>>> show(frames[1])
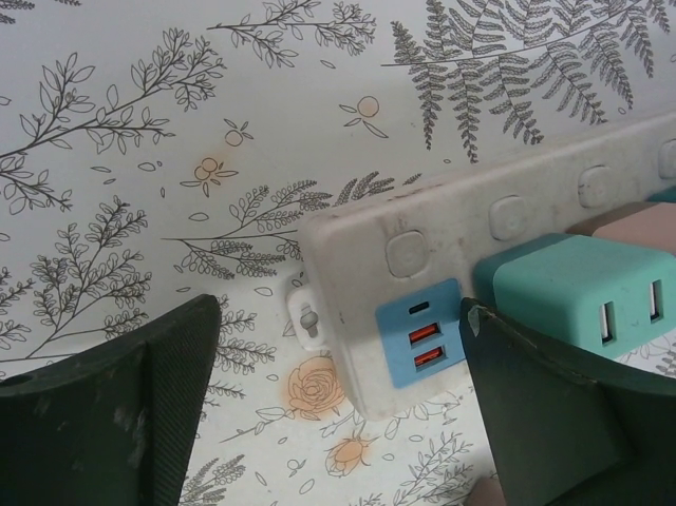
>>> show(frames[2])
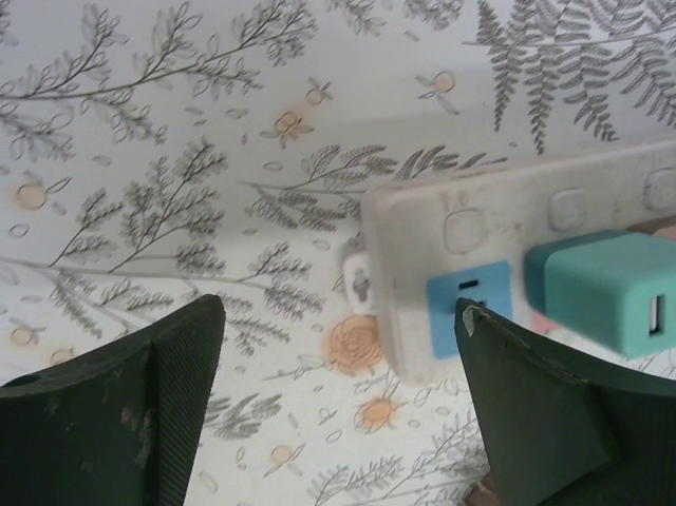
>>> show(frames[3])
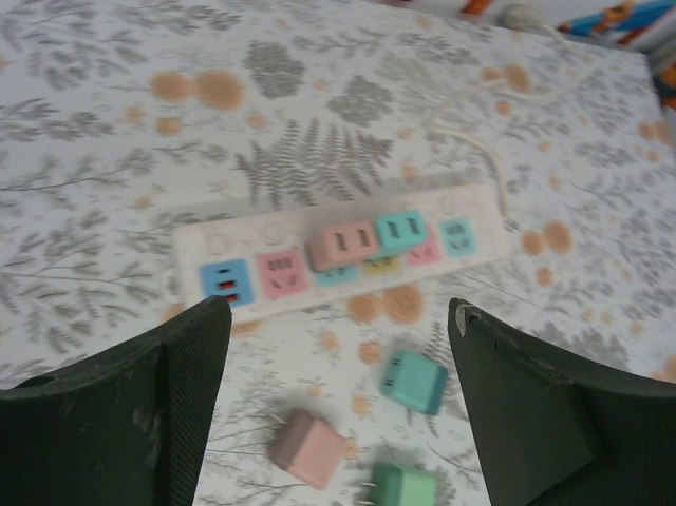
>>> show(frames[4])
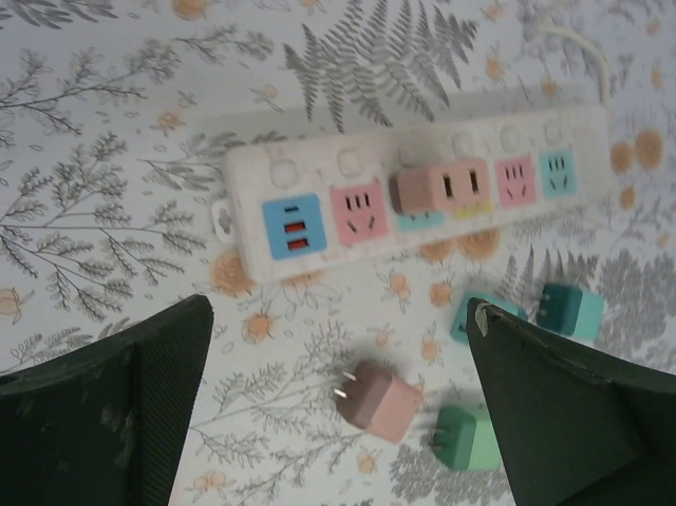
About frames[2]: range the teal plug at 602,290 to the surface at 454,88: 4 inches
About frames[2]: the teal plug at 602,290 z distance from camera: 5 inches
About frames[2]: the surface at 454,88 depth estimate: 7 inches
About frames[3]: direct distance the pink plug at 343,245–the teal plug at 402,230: 2 inches
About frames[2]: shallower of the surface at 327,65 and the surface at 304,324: The surface at 327,65
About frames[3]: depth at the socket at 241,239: 12 inches
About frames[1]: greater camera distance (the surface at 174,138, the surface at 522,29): The surface at 522,29
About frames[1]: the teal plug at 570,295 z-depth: 4 inches
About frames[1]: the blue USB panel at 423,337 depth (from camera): 6 inches
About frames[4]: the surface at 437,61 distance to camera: 12 inches
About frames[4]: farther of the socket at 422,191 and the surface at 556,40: The surface at 556,40
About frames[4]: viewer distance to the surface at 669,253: 16 inches
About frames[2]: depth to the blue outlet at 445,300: 6 inches
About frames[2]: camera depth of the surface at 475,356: 5 inches
